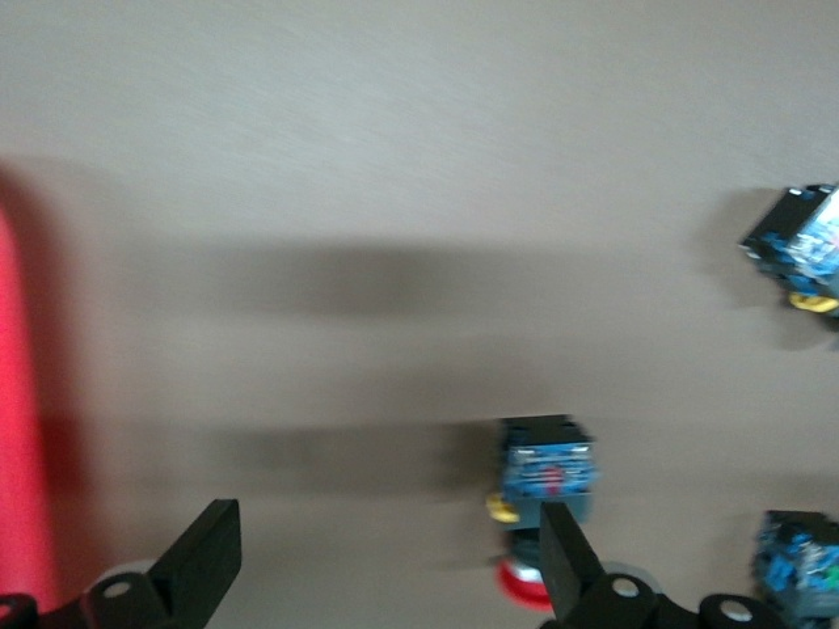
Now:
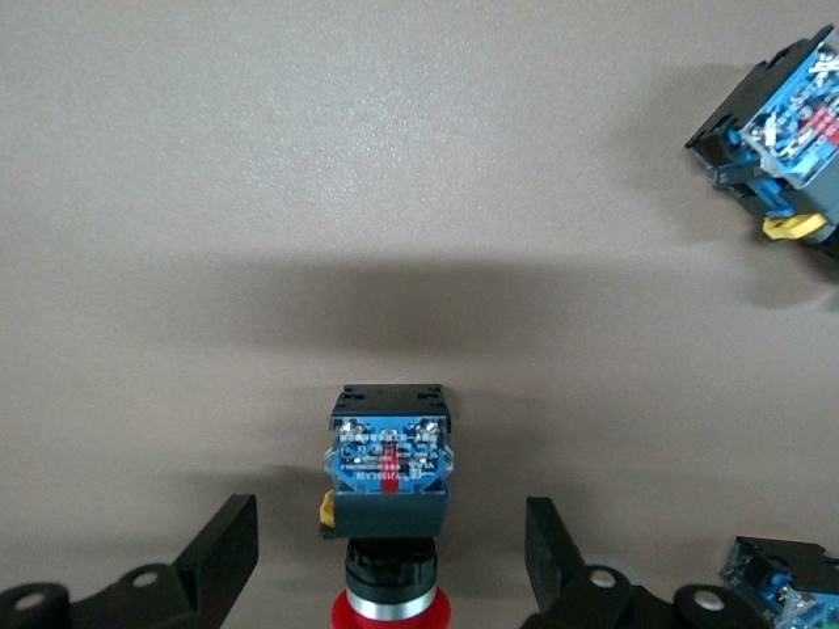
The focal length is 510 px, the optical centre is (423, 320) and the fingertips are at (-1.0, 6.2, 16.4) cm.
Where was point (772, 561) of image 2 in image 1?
[794, 526]
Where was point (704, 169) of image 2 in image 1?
[751, 259]
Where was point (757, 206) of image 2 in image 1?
[787, 285]
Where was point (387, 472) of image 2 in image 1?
[552, 482]
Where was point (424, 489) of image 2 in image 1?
[578, 492]
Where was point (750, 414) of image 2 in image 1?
[779, 424]
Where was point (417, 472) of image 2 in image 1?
[574, 481]
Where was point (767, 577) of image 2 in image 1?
[792, 537]
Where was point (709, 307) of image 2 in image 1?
[752, 351]
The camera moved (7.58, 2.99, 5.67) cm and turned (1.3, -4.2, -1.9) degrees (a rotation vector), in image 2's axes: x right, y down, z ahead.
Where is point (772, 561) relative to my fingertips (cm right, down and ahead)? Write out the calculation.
In image 1: (794, 526)
Lens distortion: small
Without the rotation = (794, 526) rotated by (-1.3, 4.2, 1.9) degrees = (851, 566)
Disparity in x = 851 − 772 = 79 px
Pixels from centre = 851 − 423 = 428 px
Depth = (focal length × move right − pixels from centre × move ahead) ÷ disparity = (510 × 7.58 − 428 × 5.67) ÷ 79 = (3865.8 − 2426.76) ÷ 79 = 1439.04 ÷ 79 = 18.2 cm
Right of the camera ≈ 12.6 cm
Down from the camera ≈ 8.7 cm
From the fingertips = (right, down, depth) − fingertips = (12.6, 8.7, 18.2) − (-1.0, 6.2, 16.4) = (13.6, 2.5, 1.8) cm
Between the fingers? no
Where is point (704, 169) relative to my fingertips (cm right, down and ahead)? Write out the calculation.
In image 1: (751, 259)
Lens distortion: small
Without the rotation = (751, 259) rotated by (-1.3, 4.2, 1.9) degrees = (808, 280)
Disparity in y = 280 − 169 = 111 px
Pixels from centre = 280 − 320 = -40 px
Depth = (focal length × move down − pixels from centre × move ahead) ÷ disparity = (510 × 2.99 − (-40) × 5.67) ÷ 111 = (1524.9 − (-226.8)) ÷ 111 = 1751.7 ÷ 111 = 15.8 cm
Right of the camera = (x − centre x) × depth ÷ focal length = (704 − 423) × 15.8 ÷ 510 = 8.7 cm
Down from the camera = (y − centre y) × depth ÷ focal length = (169 − 320) × 15.8 ÷ 510 = -4.7 cm
From the fingertips = (right, down, depth) − fingertips = (8.7, -4.7, 15.8) − (-1.0, 6.2, 16.4) = (9.7, -10.9, -0.6) cm
Between the fingers? no
